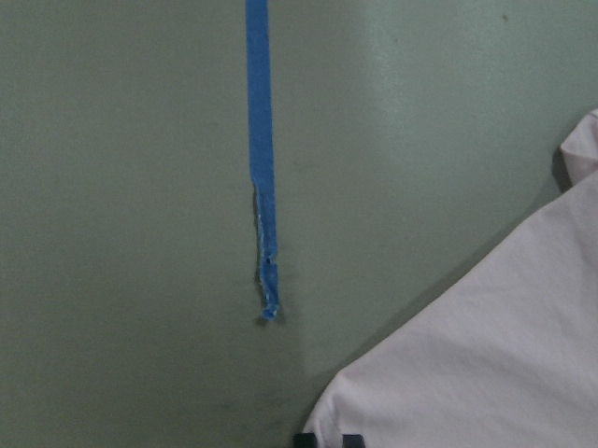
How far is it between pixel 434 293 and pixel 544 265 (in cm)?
5.2

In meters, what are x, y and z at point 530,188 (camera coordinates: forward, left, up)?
(0.196, -0.104, 0.017)

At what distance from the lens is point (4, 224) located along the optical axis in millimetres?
166

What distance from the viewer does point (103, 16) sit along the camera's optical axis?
188 mm

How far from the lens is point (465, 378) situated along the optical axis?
175 mm

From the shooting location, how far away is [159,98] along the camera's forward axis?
0.601 feet

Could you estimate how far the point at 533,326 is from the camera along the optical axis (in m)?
0.182

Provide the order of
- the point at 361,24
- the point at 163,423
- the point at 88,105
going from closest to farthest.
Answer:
the point at 163,423, the point at 88,105, the point at 361,24

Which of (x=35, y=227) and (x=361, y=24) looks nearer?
(x=35, y=227)

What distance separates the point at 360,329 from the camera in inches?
6.86

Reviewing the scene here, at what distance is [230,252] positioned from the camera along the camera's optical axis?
174 millimetres

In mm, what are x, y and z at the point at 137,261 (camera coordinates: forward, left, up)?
(169, 63, -14)

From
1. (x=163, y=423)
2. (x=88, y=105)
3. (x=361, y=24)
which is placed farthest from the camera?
(x=361, y=24)

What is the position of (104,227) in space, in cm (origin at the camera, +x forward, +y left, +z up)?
(17.0, 7.6, 0.0)

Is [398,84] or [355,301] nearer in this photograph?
[355,301]

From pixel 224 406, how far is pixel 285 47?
6.02 inches

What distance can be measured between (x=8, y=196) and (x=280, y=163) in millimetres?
107

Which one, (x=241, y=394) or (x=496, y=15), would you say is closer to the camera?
(x=241, y=394)

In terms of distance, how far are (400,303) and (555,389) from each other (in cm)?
7.3

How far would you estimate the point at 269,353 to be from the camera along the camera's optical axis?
6.62 inches

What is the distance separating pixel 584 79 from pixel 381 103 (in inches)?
4.12

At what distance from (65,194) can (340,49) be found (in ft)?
0.436

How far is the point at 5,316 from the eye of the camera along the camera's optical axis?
159mm
